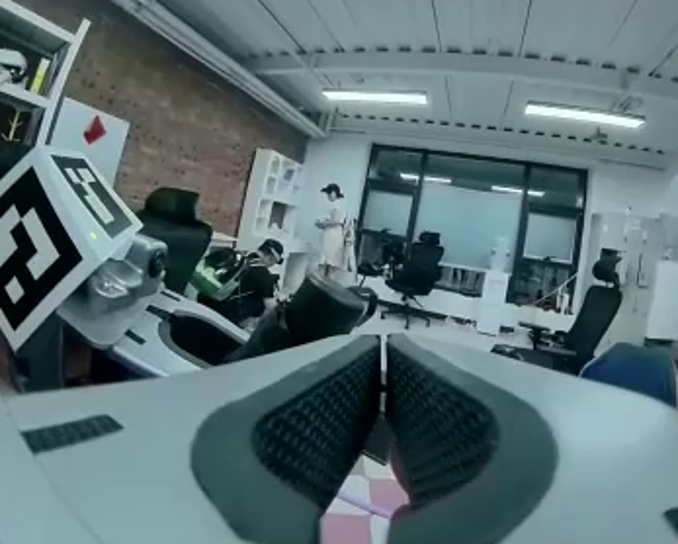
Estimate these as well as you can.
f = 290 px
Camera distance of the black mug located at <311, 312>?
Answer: 0.17 m
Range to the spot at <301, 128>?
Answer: 4.34 m
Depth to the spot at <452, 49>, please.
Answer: 2.10 m
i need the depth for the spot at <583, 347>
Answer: 1.57 m
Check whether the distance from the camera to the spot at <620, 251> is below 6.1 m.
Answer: yes
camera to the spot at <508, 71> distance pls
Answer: 1.94 m
